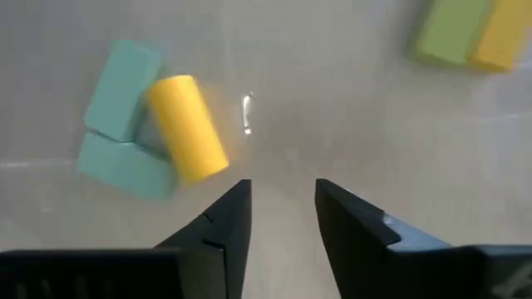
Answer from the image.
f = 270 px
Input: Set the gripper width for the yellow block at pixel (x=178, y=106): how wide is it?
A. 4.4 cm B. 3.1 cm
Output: B
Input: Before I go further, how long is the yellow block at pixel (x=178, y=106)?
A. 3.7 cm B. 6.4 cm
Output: B
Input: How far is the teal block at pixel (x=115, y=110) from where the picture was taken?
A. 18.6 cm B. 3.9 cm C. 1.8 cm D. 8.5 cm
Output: A
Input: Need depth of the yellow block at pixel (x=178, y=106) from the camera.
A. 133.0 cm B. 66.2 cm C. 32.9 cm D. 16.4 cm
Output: D
